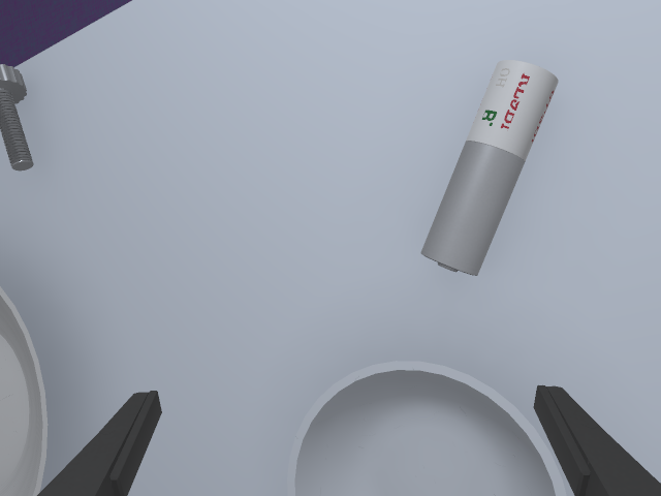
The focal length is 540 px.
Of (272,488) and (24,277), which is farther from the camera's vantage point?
(24,277)

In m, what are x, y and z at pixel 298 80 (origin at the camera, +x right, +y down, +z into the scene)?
(-0.013, -0.070, 0.226)

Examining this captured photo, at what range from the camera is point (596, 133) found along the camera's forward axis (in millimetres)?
184

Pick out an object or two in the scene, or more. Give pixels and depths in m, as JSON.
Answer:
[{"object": "battery", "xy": [490, 165], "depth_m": 0.176}, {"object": "bolt", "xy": [10, 120], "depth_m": 0.268}]

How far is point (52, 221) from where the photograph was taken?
275 millimetres

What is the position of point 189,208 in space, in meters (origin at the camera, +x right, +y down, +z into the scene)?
(-0.063, -0.018, 0.244)

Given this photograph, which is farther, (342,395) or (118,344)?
(118,344)

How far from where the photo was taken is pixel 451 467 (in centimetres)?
19.4

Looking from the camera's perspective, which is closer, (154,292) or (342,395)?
(342,395)

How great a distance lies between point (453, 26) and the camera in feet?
0.665

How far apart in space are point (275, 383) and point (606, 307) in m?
0.128

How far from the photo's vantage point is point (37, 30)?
115.8 cm

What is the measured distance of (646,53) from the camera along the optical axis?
179 millimetres

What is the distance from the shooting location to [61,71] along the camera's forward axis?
0.905 feet

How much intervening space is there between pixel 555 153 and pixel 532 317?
58 mm

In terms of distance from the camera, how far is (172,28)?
251mm

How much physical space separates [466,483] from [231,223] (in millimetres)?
137

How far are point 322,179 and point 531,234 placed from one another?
0.272 feet
